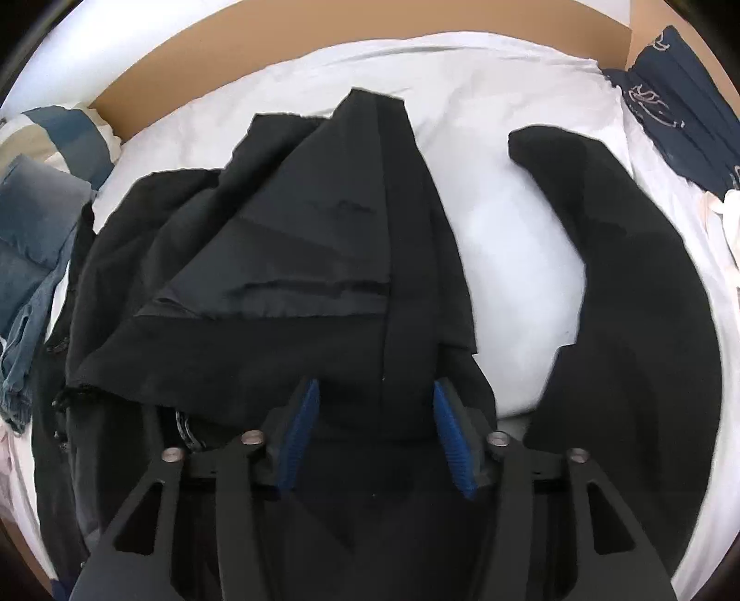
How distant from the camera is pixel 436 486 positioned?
0.323 feet

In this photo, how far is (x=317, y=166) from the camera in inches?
5.00

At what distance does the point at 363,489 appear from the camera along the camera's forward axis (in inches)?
4.01

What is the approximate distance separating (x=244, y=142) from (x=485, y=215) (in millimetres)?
166

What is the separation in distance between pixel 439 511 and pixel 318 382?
0.076m

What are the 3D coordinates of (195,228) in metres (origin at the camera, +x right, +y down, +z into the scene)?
(-0.110, -0.049, 0.146)

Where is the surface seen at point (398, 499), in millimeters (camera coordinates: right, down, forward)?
(11, 80, 98)

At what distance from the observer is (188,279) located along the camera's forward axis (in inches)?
4.61

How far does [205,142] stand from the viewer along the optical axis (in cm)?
29.0

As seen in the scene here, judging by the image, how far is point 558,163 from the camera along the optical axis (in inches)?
5.75

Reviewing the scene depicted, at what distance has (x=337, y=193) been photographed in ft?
0.406

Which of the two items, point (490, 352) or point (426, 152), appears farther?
point (426, 152)

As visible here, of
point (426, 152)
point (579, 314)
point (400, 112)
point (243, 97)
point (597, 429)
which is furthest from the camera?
point (243, 97)

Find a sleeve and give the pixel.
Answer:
(638, 287)

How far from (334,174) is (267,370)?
3.77 inches

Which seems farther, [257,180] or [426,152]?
[426,152]

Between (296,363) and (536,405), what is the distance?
0.361 ft

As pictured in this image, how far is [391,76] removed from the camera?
0.959ft
